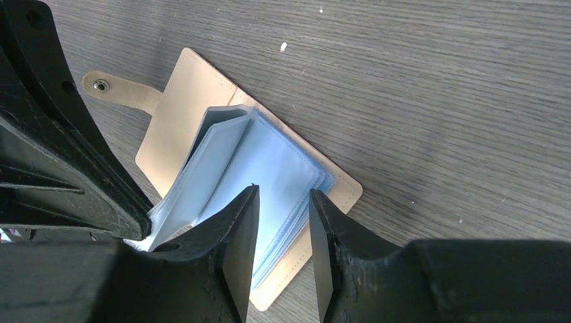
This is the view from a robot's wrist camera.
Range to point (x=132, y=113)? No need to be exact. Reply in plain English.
I'd say 25cm.
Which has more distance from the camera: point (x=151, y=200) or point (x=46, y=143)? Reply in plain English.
It would be point (x=151, y=200).
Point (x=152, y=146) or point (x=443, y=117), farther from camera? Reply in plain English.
Point (x=152, y=146) sits farther back.
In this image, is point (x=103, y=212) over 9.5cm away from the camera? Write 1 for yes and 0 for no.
1
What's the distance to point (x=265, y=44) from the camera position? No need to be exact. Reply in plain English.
18cm, roughly.
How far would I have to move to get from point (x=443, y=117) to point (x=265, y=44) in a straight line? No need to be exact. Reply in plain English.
About 11cm apart.
